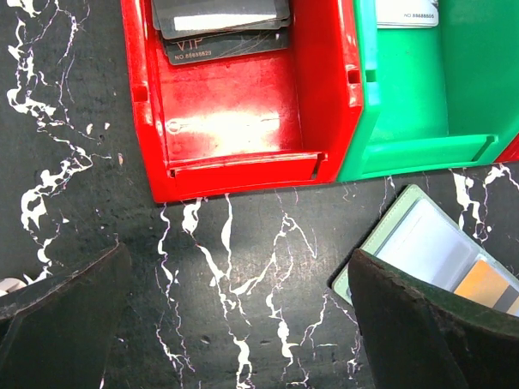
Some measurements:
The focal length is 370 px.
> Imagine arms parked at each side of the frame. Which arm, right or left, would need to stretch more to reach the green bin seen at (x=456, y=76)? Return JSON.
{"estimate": "left"}
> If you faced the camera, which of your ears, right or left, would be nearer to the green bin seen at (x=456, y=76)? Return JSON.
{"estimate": "left"}
